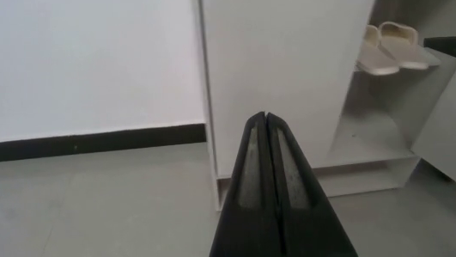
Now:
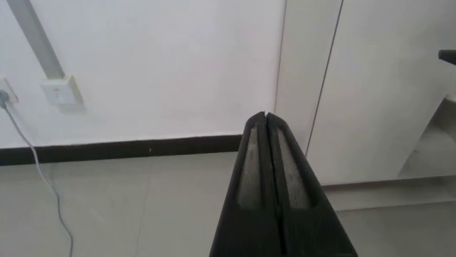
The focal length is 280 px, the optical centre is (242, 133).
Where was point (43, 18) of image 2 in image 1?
out of view
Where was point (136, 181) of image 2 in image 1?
[54, 181]
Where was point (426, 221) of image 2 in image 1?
[368, 211]
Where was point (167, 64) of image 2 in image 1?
[68, 49]
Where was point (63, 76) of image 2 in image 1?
out of view
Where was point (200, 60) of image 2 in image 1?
[104, 44]
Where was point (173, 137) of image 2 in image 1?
[94, 132]
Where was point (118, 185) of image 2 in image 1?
[32, 186]
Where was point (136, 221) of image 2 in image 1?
[45, 224]
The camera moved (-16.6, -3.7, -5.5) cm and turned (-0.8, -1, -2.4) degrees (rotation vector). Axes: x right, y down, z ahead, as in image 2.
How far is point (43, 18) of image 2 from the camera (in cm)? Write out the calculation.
Same point in image 1: out of view, so can't triangulate
Depth ~ 52.0 cm
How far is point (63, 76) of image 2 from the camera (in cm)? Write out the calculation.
Same point in image 1: out of view, so can't triangulate
Depth ~ 59.1 cm
